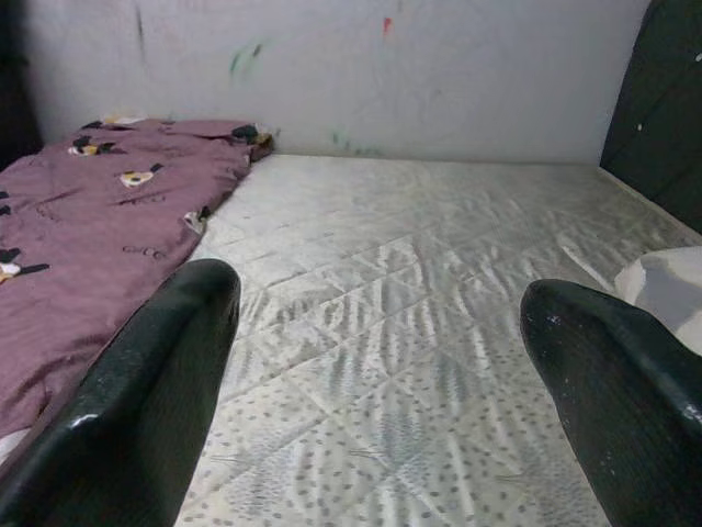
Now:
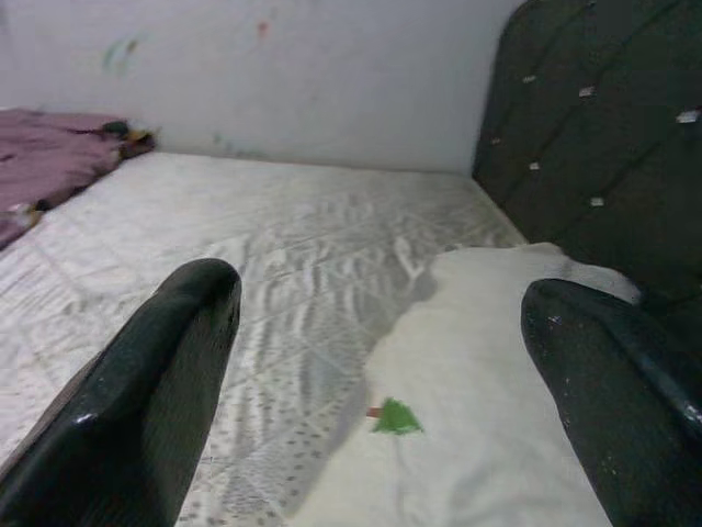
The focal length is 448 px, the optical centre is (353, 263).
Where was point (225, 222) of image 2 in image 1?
[380, 223]
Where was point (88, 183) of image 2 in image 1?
[232, 189]
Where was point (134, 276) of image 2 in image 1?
[324, 282]
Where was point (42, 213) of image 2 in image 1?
[205, 220]
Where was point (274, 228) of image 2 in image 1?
[432, 229]
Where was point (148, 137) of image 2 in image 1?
[270, 140]
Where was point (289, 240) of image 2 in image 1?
[453, 241]
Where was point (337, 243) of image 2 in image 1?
[501, 242]
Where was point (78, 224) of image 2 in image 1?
[242, 230]
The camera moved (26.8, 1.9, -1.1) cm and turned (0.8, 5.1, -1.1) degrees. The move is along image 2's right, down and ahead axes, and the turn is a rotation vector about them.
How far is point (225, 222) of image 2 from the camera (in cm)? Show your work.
Same point in image 1: (380, 223)
Lens distortion: small
Without the rotation = (380, 223) rotated by (-0.8, -5.1, 1.1) degrees = (341, 229)
Disparity in x = 341 - 225 = 116 px
Pixels from centre = 341 - 353 = -12 px
Depth = (focal length · move right - pixels from centre · move ahead) / disparity = (448 · 26.8 - (-12) · (-1.1)) / 116 = (12006.4 - 13.2) / 116 = 11993.2 / 116 = 103.4 cm
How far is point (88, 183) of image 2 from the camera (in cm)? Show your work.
Same point in image 1: (232, 189)
Lens distortion: small
Without the rotation = (232, 189) rotated by (-0.8, -5.1, 1.1) degrees = (190, 191)
Disparity in x = 190 - 88 = 102 px
Pixels from centre = 190 - 353 = -163 px
Depth = (focal length · move right - pixels from centre · move ahead) / disparity = (448 · 26.8 - (-163) · (-1.1)) / 102 = (12006.4 - 179.3) / 102 = 11827.1 / 102 = 116.0 cm
